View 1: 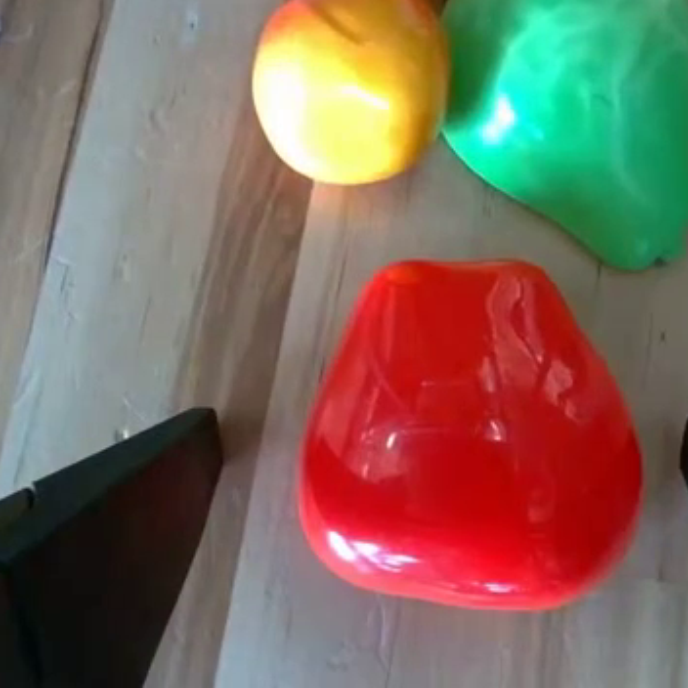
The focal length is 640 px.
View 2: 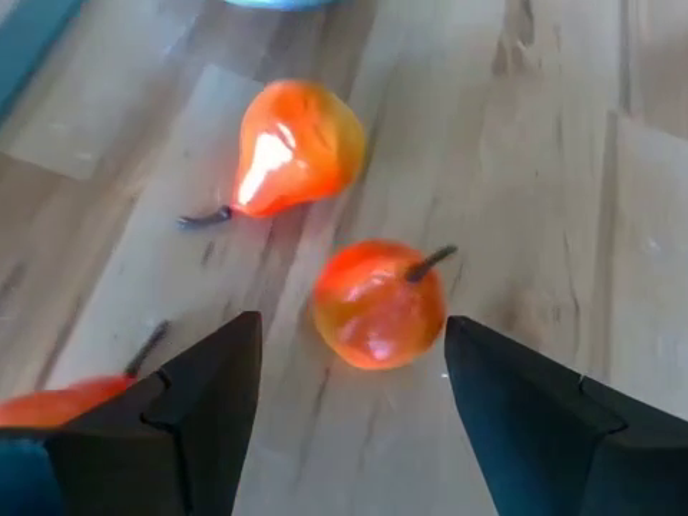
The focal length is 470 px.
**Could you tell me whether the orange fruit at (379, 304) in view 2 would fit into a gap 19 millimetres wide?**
no

